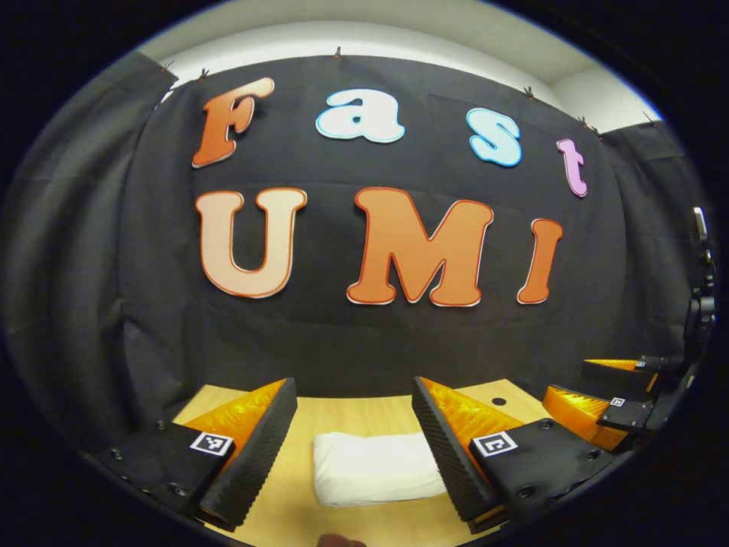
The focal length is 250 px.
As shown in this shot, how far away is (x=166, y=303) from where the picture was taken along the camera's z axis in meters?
0.54

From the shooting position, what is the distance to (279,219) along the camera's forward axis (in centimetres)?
56.9

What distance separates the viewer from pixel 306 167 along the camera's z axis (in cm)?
56.1

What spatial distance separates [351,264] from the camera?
0.59 m

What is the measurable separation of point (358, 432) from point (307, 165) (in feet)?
2.70

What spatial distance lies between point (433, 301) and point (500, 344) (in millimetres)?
312

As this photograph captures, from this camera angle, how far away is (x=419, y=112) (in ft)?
1.82

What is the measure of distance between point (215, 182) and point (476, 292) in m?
0.81

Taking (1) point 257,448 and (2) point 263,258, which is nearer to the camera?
(1) point 257,448

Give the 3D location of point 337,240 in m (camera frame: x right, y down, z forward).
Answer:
(-0.066, -0.092, 0.586)

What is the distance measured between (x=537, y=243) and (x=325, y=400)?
884mm

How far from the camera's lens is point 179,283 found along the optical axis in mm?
562

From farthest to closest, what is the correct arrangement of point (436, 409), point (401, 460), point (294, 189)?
point (294, 189) → point (401, 460) → point (436, 409)

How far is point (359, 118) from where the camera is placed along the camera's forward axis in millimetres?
557

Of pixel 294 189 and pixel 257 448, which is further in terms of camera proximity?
pixel 294 189

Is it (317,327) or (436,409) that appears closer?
(436,409)

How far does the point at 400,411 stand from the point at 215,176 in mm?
975

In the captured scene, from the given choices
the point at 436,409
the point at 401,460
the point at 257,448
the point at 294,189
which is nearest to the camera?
the point at 257,448

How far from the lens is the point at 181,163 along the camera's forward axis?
1.704 ft

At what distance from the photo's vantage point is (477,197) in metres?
0.58

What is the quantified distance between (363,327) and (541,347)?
67.9 cm

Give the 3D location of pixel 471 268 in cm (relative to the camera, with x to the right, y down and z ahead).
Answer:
(28.6, -1.6, 60.2)

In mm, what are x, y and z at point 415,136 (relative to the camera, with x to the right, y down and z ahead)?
(145, -432, 565)
